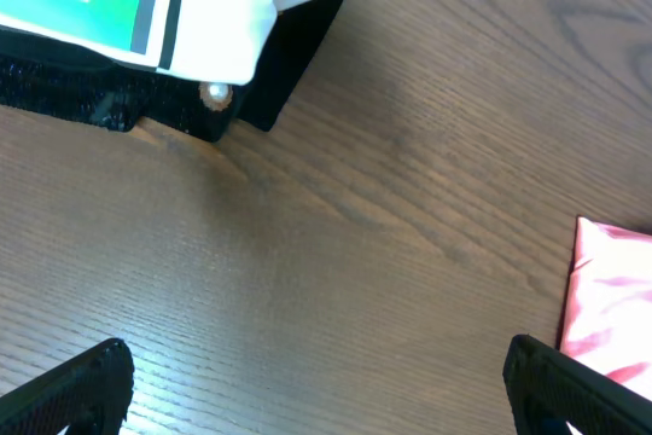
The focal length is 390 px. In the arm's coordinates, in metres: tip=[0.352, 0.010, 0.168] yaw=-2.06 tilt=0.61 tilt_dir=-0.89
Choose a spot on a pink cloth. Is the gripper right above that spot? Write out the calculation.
Pink cloth: pixel (628, 331)
Spot straight below the gripper: (240, 291)
Gap right in the image ≈ 0.331 m
Gap up in the image ≈ -0.037 m
Image right, in the arm's axes = (cos(yaw), sin(yaw)) = (cos(-2.06), sin(-2.06)) = (-0.470, -0.883)
Image up, in the arm's axes = (-sin(yaw), cos(yaw)) = (0.883, -0.470)
Move = gap right * image right + gap up * image up = 0.331 * (-0.470, -0.883) + (-0.037) * (0.883, -0.470) = (-0.188, -0.275) m
New position = tip + move = (0.352, 0.010) + (-0.188, -0.275) = (0.164, -0.265) m
Distance to move = sqrt((-0.188)^2 + (-0.275)^2) = 0.333 m
Lined up (within 0.02 m)? 0.333 >= 0.02, so no
